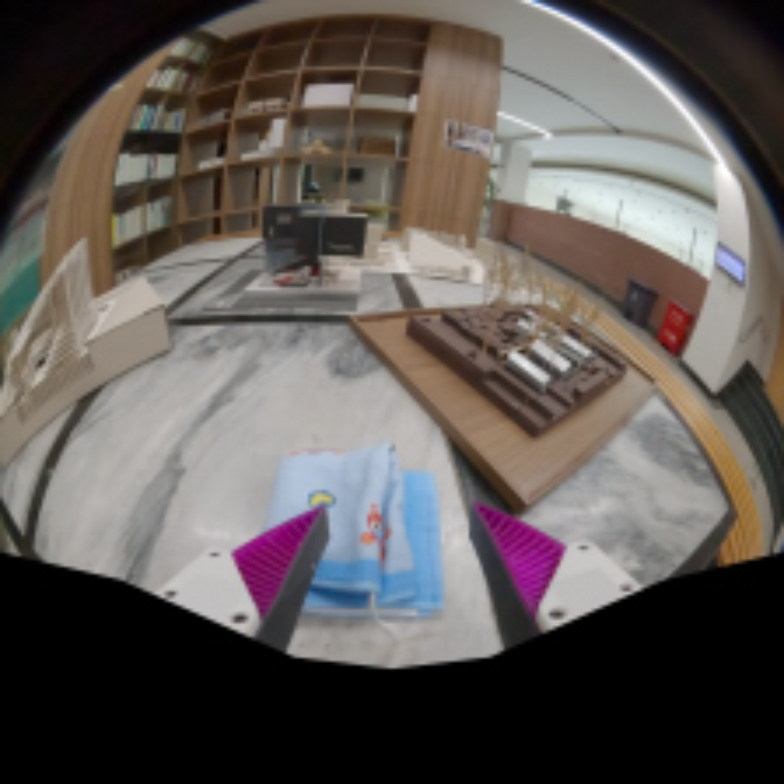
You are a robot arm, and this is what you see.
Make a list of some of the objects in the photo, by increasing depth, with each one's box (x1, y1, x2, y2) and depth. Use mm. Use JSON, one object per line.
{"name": "blue folded towel", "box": [266, 444, 416, 606], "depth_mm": 219}
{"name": "blue folded towel", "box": [301, 472, 444, 620], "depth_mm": 267}
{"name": "brown wooden tray", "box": [350, 308, 654, 514], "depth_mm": 316}
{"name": "brown architectural model", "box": [406, 304, 626, 438], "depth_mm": 405}
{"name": "white architectural model", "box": [406, 231, 472, 280], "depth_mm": 1022}
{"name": "black trash bin", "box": [623, 280, 658, 326], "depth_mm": 2686}

